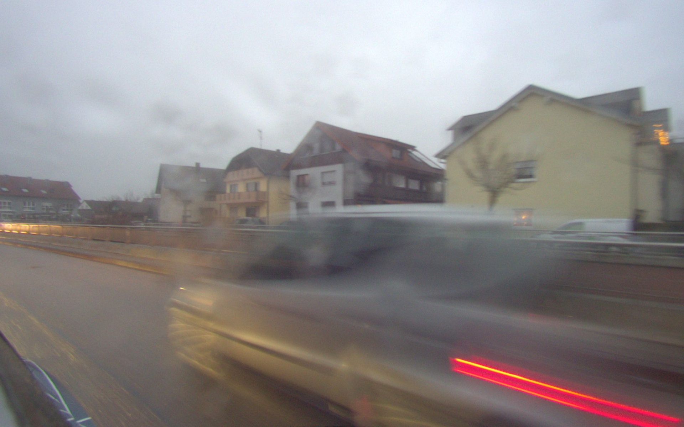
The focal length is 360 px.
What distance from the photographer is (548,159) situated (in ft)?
67.7

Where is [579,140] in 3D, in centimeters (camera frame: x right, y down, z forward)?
(1338, -385, 1963)

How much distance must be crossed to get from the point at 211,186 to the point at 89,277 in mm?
57259

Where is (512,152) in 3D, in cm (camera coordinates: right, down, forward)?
(1082, -362, 2193)

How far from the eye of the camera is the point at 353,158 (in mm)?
29762

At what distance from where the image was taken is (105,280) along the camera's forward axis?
359 inches

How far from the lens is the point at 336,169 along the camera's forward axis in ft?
104

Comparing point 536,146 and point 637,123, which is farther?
point 536,146

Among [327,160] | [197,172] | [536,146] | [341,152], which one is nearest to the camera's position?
[536,146]

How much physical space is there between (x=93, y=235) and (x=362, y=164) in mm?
19624

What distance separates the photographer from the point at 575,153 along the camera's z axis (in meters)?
19.8

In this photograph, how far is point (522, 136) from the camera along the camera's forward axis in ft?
70.7

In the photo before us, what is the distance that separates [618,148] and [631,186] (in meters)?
2.01

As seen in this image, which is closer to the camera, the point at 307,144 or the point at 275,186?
the point at 307,144

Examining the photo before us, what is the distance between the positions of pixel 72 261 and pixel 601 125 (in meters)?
25.6

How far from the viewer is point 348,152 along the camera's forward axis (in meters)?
30.2

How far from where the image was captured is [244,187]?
42.7m

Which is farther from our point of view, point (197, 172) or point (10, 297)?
point (197, 172)

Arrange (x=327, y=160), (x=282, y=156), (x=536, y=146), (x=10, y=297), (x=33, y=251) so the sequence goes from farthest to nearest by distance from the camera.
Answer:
(x=282, y=156) → (x=327, y=160) → (x=536, y=146) → (x=33, y=251) → (x=10, y=297)

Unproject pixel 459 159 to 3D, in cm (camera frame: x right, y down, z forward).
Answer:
(832, -351, 2418)

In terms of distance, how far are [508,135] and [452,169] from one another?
4.08 metres

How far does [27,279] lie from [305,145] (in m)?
26.7

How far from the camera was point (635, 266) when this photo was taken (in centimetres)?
161
